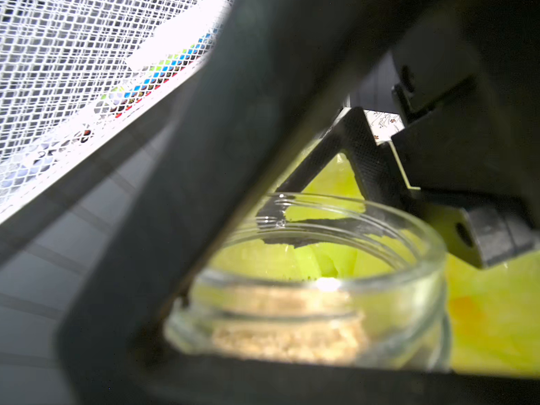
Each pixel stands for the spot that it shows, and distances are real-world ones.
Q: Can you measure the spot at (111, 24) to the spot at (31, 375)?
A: around 424 millimeters
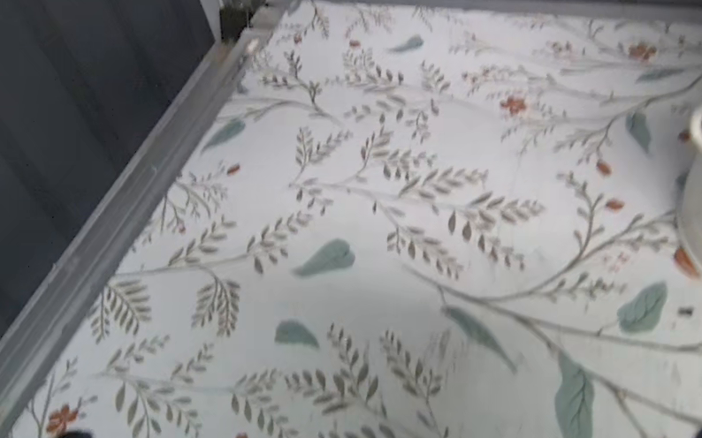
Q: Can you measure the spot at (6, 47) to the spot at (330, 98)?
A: around 184 millimeters
